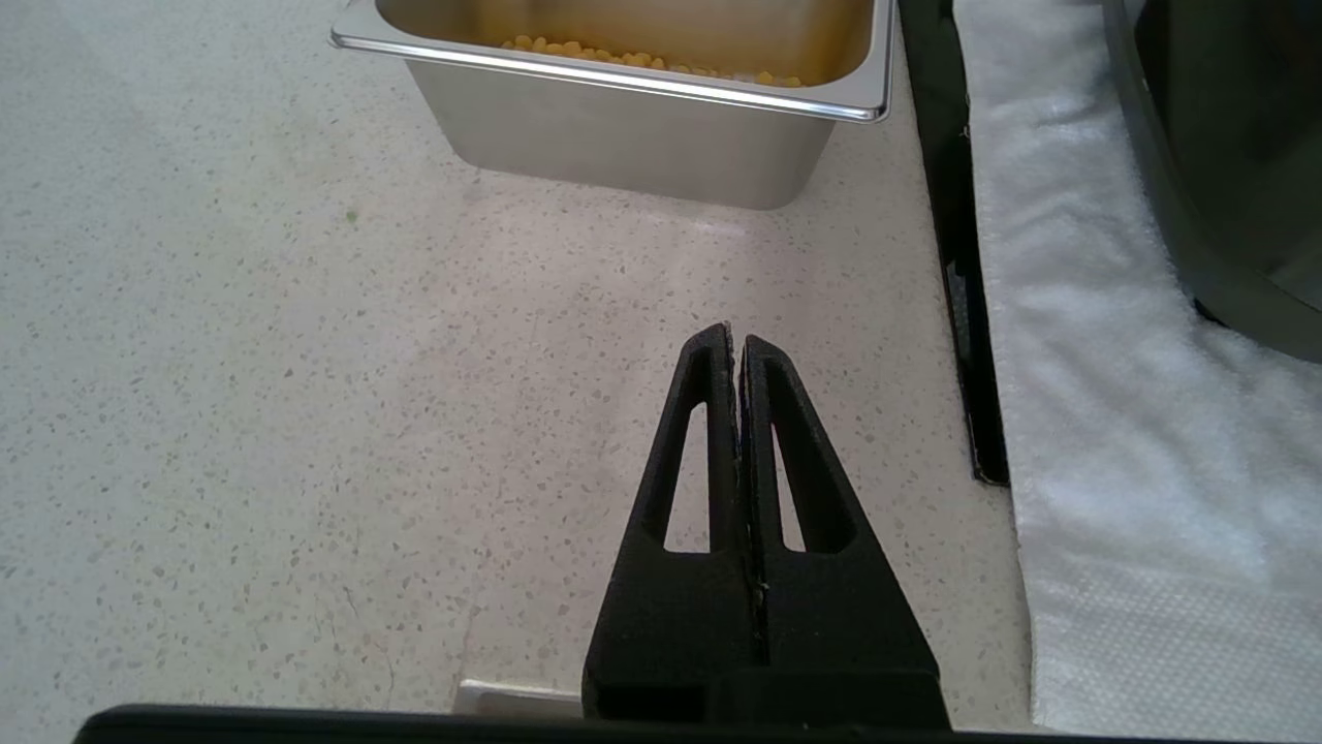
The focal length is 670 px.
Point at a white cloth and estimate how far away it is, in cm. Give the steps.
Position in the image: (1115, 413)
Edge pixels: (998, 387), (1285, 354)
Span in the image = sqrt((1285 - 998)^2 + (387 - 354)^2) = 289 px
Real span ≈ 12.6 cm
Distance from the camera = focal length * real span / span in the image = 670 * 12.6 / 289 = 29.2 cm
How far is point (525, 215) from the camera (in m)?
0.324
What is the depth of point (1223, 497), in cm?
25.9
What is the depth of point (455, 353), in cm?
29.2
